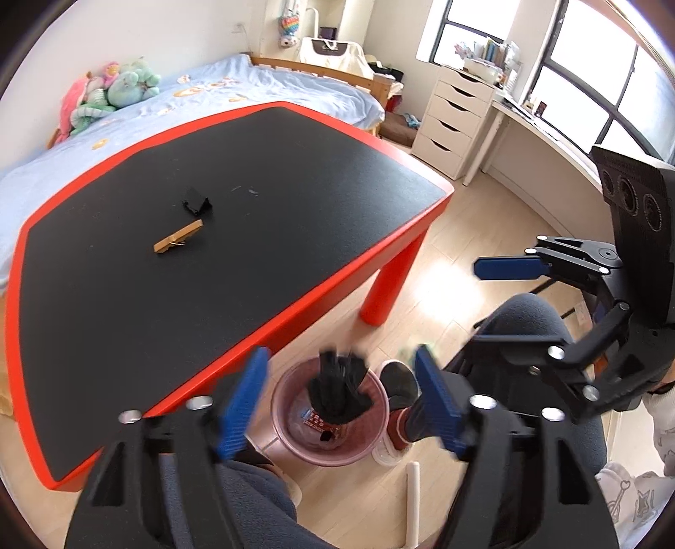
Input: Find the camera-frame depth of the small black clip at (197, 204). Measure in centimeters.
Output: 26.0
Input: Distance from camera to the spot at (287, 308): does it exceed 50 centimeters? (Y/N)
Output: N
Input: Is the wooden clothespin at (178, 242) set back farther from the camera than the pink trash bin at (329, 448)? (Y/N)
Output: N
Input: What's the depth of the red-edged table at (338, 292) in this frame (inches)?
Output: 9.9
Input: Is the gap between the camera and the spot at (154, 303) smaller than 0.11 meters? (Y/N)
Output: N
